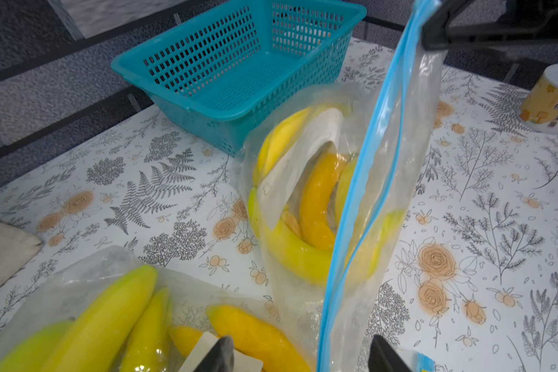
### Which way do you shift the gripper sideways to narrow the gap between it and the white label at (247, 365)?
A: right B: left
B

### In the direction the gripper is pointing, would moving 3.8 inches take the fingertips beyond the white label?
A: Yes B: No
A

